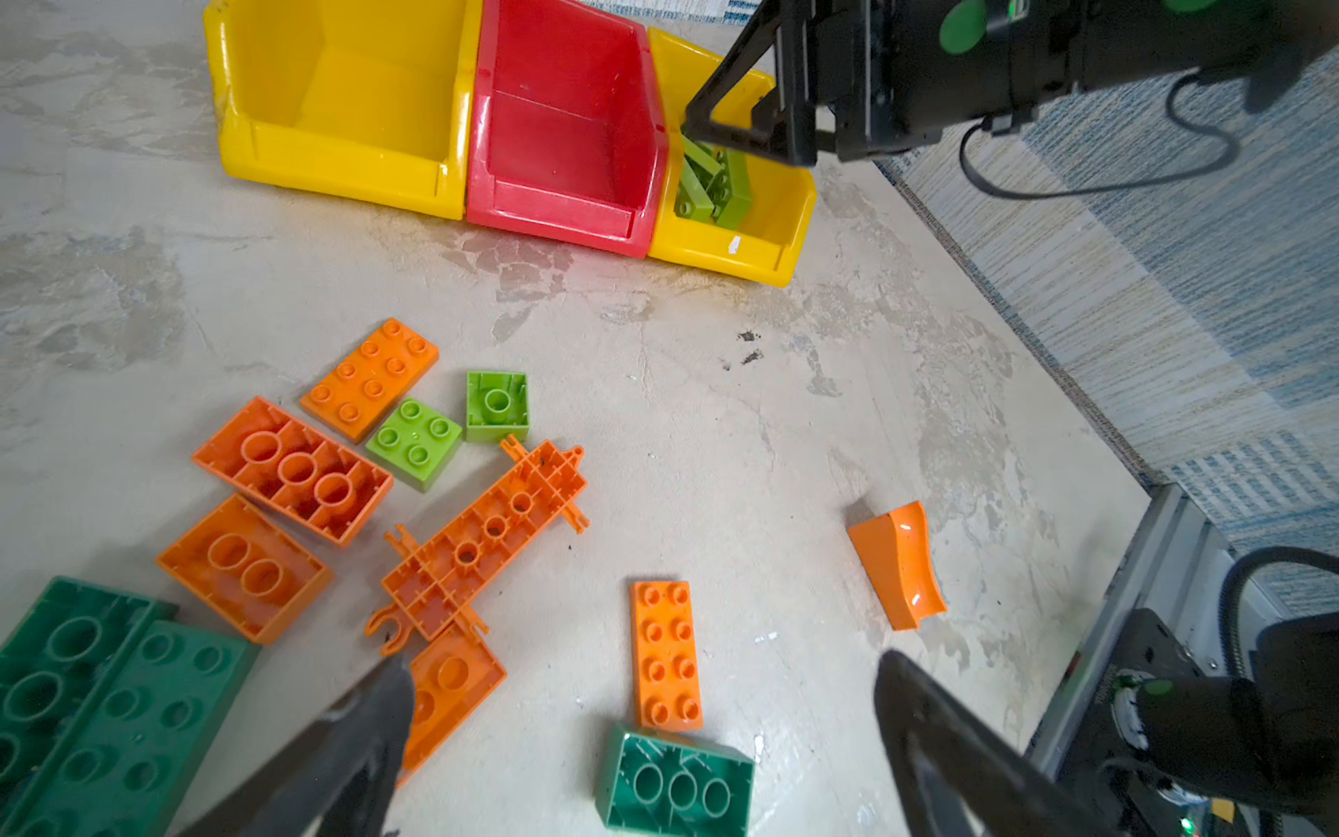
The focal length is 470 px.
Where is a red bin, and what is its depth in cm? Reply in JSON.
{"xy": [569, 146], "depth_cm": 39.3}
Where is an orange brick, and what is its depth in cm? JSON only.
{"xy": [360, 390], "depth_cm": 23.9}
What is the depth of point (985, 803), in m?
0.066
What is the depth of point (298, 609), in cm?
19.1
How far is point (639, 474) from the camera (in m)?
0.284
